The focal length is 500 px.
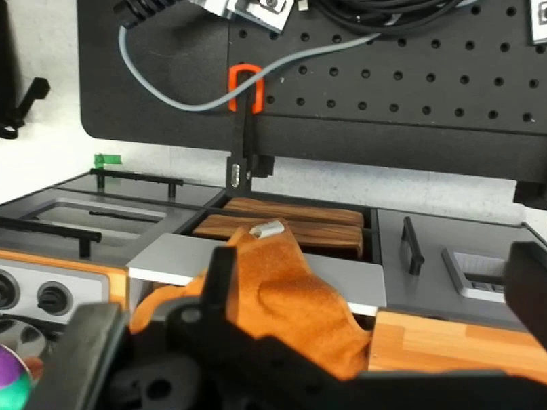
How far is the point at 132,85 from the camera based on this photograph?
0.487 m

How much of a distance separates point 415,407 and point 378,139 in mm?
370

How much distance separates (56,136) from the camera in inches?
54.33

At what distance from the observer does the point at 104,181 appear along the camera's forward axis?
124.2 centimetres

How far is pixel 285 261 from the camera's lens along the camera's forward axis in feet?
2.311

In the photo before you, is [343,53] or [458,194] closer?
[343,53]

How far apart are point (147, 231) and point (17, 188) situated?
0.749 m

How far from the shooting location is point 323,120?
0.441 meters

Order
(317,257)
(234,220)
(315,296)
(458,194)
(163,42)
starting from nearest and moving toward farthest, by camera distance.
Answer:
(163,42)
(315,296)
(317,257)
(234,220)
(458,194)

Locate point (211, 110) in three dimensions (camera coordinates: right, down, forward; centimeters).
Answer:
(-5.8, -8.9, 47.2)

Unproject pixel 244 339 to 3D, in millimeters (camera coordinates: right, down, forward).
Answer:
(-6, 26, 97)

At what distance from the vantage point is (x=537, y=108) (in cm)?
39.5

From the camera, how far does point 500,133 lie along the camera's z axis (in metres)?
0.409

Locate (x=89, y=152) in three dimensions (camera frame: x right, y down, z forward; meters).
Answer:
(-0.495, -0.143, 1.372)

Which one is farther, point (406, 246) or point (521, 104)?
point (406, 246)

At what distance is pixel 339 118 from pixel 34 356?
515mm

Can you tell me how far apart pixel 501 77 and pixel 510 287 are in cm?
29.1

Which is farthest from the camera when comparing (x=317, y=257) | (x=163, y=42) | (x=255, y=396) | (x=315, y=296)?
(x=317, y=257)

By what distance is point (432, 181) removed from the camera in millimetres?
1182

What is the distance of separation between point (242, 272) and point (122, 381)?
1.859ft

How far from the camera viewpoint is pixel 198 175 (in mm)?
1322

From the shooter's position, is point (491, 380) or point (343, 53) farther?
point (343, 53)

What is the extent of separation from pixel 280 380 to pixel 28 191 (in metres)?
1.533
